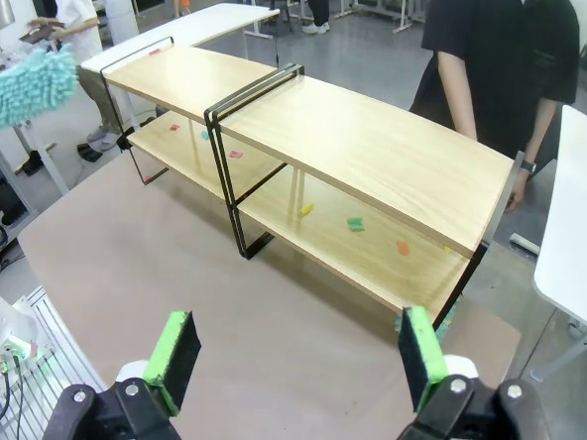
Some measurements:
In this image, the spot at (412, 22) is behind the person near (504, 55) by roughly 3544 millimeters.
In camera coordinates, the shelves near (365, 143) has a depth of 466 millimeters.
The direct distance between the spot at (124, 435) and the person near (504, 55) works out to 995 millimeters.
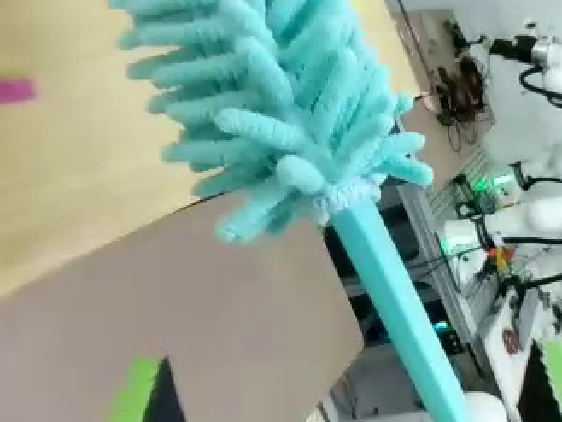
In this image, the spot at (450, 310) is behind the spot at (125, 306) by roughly 1274 millimeters.
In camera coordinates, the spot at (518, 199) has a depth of 2514 millimeters.
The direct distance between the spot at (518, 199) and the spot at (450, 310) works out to 783 millimeters.
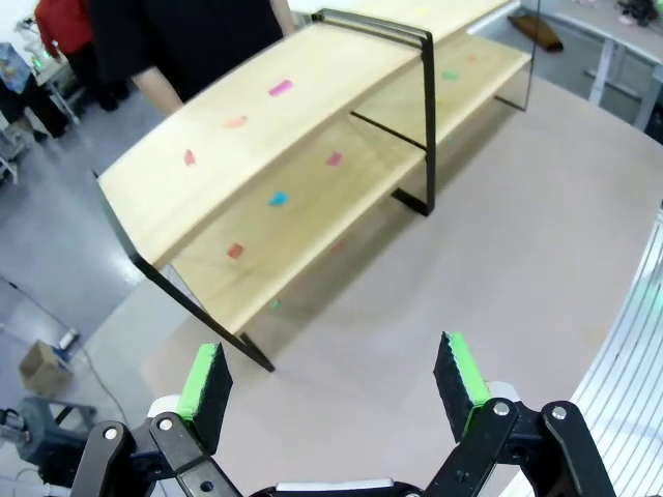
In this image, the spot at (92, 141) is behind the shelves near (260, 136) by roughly 2483 millimeters.
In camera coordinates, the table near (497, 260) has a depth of 615 millimeters.
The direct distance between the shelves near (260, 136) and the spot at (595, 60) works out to 3134 millimeters.
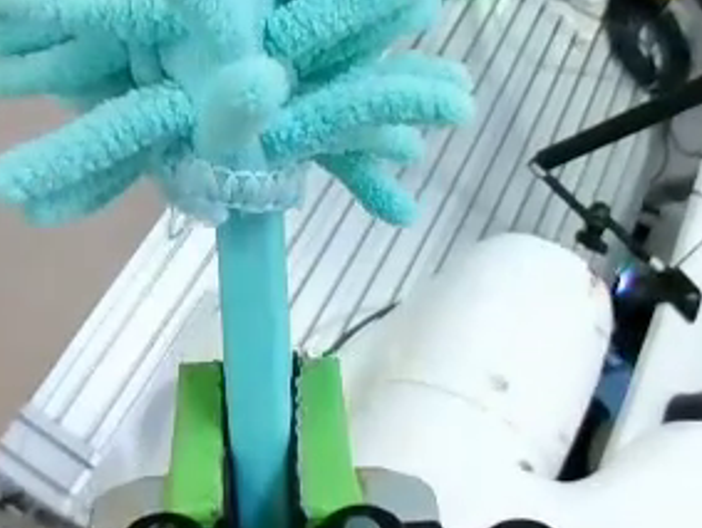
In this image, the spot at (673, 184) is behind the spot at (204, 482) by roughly 965 millimeters.
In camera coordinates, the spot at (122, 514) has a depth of 116 millimeters.
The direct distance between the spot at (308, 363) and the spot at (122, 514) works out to 39 millimeters.
